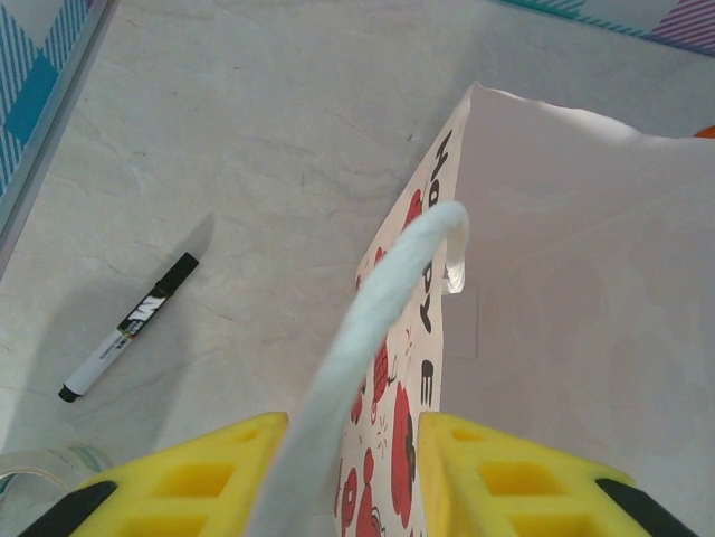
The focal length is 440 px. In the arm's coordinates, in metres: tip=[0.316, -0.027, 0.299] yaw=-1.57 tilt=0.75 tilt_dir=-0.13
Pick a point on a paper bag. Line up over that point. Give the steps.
Paper bag: pixel (560, 279)
Going straight down, the gripper lands at: (313, 409)
Offset right in the image ≈ 0.152 m
Offset up in the image ≈ 0.080 m
Image right, in the arm's axes = (cos(yaw), sin(yaw)) = (cos(-1.57), sin(-1.57)) = (0.001, -1.000)
Image up, in the arm's axes = (-sin(yaw), cos(yaw)) = (1.000, 0.001)
Move = offset right × image right + offset up × image up = 0.152 × (0.001, -1.000) + 0.080 × (1.000, 0.001) = (0.080, -0.152) m
New position = tip + move = (0.316, -0.027) + (0.080, -0.152) = (0.396, -0.179) m
Length of the move = √(0.080² + (-0.152)²) = 0.172 m
Lined up before moving (within 0.02 m)? 0.172 ≥ 0.02, so no
